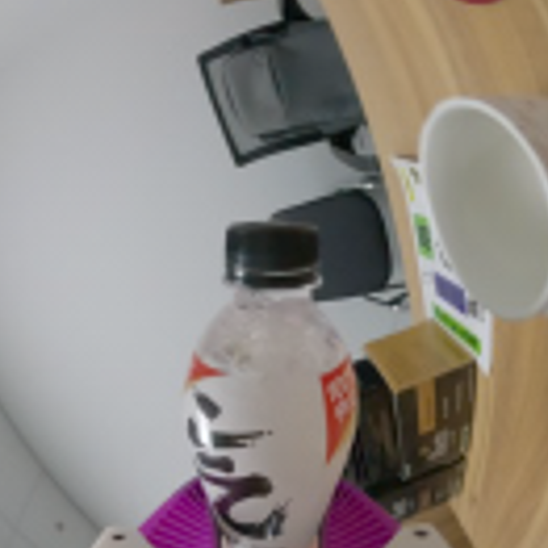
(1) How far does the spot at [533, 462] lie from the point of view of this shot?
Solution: The camera is 23.0 centimetres from the spot at [533, 462].
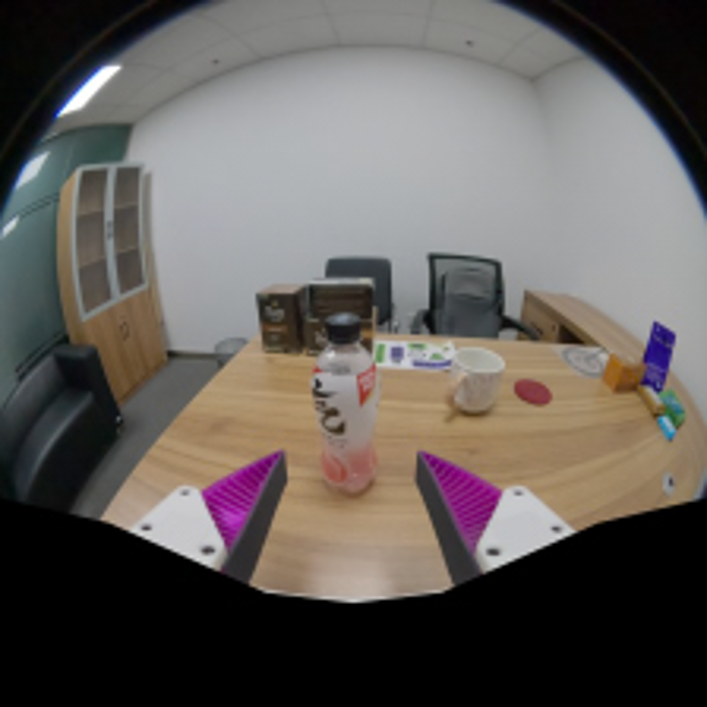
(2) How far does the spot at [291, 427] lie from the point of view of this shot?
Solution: The camera is 41.5 centimetres from the spot at [291, 427].
